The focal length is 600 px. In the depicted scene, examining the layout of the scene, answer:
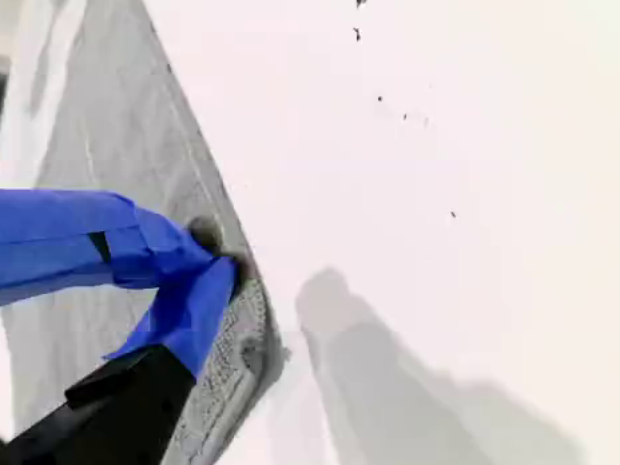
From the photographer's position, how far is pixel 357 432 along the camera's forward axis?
0.463ft

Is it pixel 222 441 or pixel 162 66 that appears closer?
pixel 222 441

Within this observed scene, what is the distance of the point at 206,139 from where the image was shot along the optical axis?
8.73 inches

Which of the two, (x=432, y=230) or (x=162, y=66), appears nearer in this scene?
(x=432, y=230)

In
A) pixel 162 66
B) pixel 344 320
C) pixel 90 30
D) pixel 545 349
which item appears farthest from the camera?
pixel 90 30

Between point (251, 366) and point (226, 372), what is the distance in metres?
0.01

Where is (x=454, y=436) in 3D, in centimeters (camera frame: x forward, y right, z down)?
(12.0, 2.8, 3.9)

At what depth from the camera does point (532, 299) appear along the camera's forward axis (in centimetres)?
11.1

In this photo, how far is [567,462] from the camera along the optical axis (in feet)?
0.34

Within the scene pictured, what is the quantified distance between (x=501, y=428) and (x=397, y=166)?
59 millimetres

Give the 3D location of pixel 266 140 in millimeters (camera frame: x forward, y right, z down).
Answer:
(187, -14, -29)

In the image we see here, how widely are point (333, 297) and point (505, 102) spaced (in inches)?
2.47

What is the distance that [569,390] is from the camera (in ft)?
0.34

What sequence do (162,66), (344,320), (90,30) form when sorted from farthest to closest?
(90,30)
(162,66)
(344,320)

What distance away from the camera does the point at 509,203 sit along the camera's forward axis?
117 millimetres

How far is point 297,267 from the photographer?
16.7 cm

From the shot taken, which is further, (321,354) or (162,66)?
(162,66)

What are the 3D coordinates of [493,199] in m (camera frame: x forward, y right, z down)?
(0.119, 0.035, -0.006)

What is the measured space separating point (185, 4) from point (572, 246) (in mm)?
206

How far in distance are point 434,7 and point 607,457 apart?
96 millimetres

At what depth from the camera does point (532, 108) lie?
11.5 cm

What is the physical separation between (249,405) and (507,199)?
100mm

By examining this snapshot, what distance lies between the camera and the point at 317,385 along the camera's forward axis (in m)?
0.15
